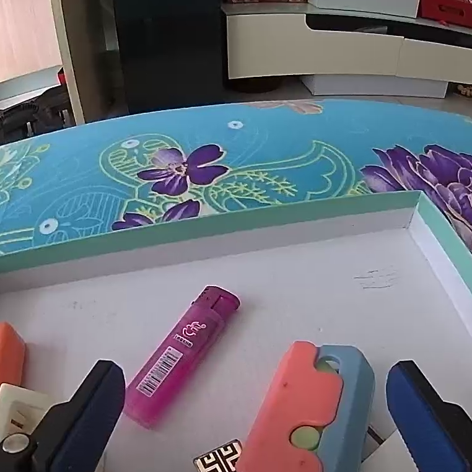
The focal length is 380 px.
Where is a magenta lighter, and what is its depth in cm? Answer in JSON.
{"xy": [194, 334], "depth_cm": 17.9}
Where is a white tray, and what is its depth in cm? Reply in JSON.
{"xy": [370, 280], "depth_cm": 21.2}
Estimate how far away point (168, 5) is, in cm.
91.0
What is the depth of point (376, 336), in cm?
18.8
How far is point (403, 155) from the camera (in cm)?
29.2
